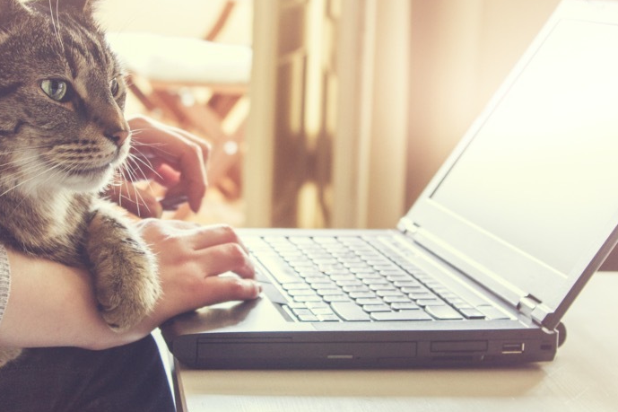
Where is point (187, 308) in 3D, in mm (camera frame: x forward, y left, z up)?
(751, 102, -86)

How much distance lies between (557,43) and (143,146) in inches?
19.6

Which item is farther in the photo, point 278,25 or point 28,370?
point 278,25

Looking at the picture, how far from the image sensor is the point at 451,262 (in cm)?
95

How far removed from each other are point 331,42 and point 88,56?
4.17ft

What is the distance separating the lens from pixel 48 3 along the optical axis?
35.8 inches

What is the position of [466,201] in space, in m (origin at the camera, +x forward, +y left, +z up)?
(1.01, -0.18, 0.01)

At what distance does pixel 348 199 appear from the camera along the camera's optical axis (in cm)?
195

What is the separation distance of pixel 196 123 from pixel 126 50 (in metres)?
0.38

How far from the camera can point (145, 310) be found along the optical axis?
726 mm

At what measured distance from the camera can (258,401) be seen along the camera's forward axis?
0.64m

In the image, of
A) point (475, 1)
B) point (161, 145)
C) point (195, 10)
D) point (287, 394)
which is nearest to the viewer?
point (287, 394)

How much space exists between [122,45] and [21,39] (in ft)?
7.84

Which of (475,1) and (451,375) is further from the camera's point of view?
(475,1)

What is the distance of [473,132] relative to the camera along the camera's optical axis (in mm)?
1079

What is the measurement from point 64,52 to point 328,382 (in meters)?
0.42

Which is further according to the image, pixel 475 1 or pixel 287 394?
pixel 475 1

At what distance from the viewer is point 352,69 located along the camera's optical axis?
191 cm

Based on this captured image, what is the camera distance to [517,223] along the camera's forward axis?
0.89m

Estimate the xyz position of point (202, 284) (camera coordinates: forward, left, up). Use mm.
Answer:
(758, 91, -67)

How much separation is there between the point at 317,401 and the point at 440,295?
0.23m

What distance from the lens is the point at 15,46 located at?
0.83m

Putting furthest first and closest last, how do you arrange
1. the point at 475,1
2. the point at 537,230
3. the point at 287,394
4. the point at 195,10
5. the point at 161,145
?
the point at 195,10 → the point at 475,1 → the point at 161,145 → the point at 537,230 → the point at 287,394
